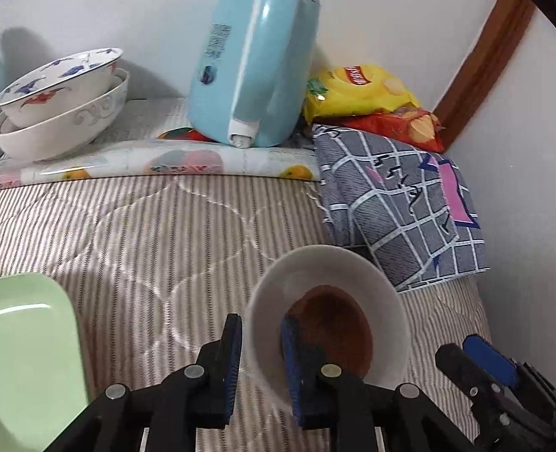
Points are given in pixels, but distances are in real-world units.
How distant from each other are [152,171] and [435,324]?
0.356 m

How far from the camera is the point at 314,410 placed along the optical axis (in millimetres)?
61

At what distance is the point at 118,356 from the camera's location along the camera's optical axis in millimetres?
147

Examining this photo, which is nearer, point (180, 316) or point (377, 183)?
point (180, 316)

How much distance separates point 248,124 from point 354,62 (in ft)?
0.876

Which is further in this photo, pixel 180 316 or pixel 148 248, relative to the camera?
pixel 148 248

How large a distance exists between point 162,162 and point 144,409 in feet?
0.763

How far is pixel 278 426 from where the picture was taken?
0.150 meters

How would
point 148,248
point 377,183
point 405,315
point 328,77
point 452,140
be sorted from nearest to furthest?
1. point 405,315
2. point 148,248
3. point 377,183
4. point 328,77
5. point 452,140

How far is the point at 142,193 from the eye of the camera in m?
0.236

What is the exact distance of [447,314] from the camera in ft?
0.853

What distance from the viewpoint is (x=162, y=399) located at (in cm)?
5.6

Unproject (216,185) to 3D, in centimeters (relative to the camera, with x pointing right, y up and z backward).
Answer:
(-6.5, 4.3, -26.6)

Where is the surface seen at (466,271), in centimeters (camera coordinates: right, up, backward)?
(26.6, -5.4, -28.7)

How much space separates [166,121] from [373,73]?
1.022ft

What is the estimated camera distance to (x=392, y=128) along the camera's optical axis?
1.062ft

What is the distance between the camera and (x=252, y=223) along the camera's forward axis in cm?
25.1

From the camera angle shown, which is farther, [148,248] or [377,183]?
[377,183]

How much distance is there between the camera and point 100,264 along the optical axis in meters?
0.183

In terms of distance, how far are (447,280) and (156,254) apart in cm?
34.9

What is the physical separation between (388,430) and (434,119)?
1.351 ft

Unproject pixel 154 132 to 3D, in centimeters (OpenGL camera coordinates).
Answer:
(-15.6, 12.6, -29.4)

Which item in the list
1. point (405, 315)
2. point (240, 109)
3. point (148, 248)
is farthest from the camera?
point (240, 109)
